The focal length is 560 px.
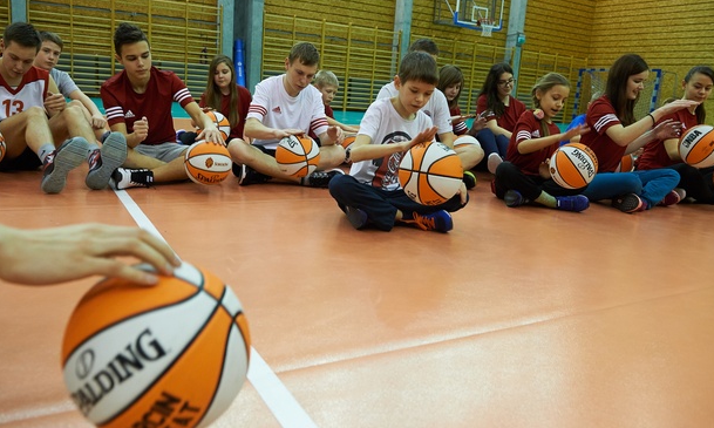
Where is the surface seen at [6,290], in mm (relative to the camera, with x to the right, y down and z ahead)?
(-1245, 271, 2004)

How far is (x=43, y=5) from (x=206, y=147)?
9.29 metres

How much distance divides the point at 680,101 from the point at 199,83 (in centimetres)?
1064

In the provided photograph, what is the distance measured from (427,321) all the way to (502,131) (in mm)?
4201

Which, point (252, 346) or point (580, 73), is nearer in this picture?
point (252, 346)

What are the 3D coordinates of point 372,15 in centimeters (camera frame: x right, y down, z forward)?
(39, -506, 1442)

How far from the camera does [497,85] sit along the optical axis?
5.82 m

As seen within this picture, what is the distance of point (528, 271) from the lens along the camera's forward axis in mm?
2688

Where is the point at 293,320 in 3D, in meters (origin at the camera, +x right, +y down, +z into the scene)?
(-0.21, 0.36, 1.90)

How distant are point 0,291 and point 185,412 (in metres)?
1.38

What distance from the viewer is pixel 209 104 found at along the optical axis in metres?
5.51

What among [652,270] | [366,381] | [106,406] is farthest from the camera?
[652,270]

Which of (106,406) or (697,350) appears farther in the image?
(697,350)

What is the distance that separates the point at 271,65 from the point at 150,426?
42.7ft

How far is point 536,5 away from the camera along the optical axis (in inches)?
648

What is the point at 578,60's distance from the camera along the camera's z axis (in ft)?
56.9

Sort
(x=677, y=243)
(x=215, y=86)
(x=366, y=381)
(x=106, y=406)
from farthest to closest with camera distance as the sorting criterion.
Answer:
1. (x=215, y=86)
2. (x=677, y=243)
3. (x=366, y=381)
4. (x=106, y=406)

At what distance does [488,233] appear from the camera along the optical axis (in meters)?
3.42

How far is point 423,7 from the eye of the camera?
14.9m

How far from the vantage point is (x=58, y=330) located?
5.65 ft

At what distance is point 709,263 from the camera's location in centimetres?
308

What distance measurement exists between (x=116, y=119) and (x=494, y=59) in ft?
45.1
